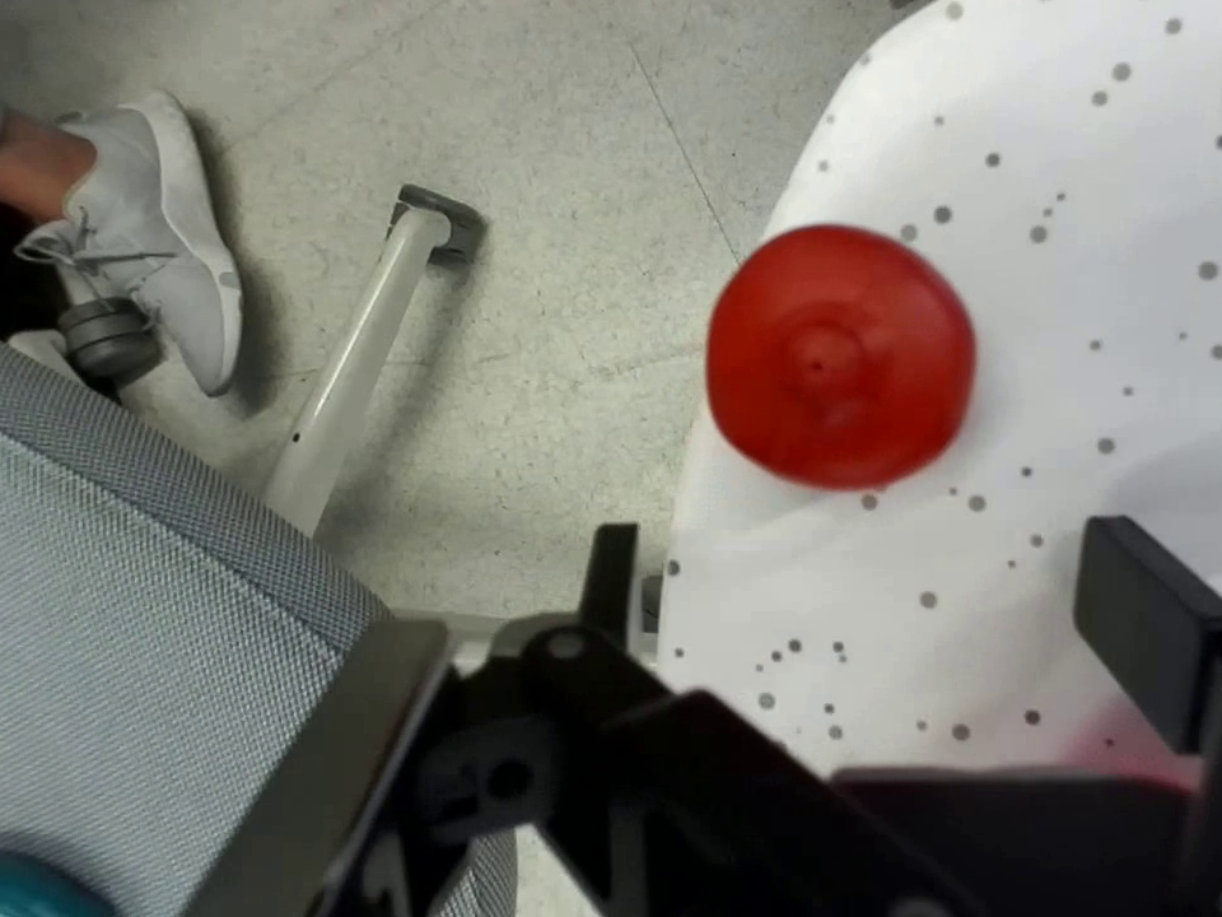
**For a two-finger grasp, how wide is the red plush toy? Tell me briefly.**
The red plush toy has a width of 4.2 cm.

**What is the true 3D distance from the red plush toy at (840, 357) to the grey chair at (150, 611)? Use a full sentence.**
Measured point to point, the red plush toy and the grey chair are 27.1 cm apart.

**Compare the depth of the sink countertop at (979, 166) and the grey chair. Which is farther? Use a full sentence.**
Of the sink countertop and the grey chair, the one sitting further away is the grey chair.

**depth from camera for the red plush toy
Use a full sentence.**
The range from the camera to the red plush toy is 14.0 cm.

